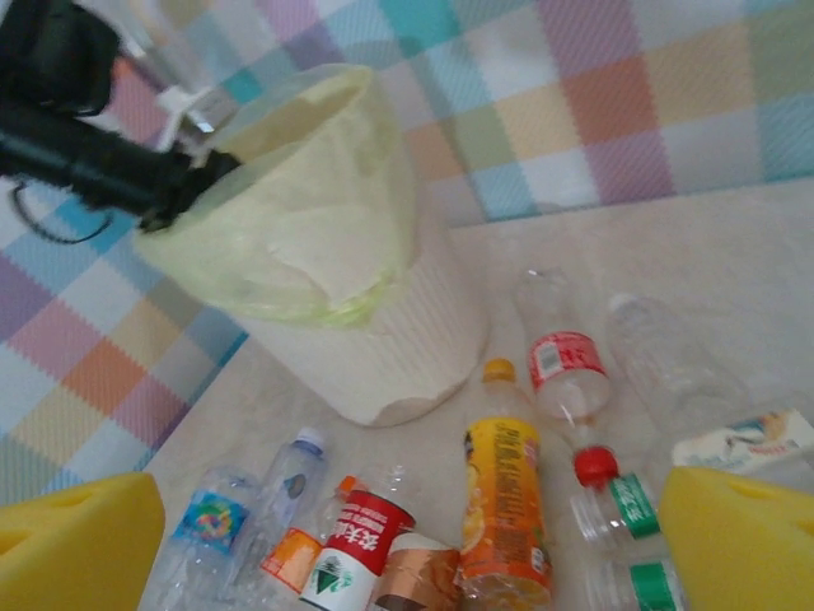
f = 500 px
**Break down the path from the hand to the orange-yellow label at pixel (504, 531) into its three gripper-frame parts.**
Go 0.07 metres to the right, 0.21 metres down and 0.17 metres forward.

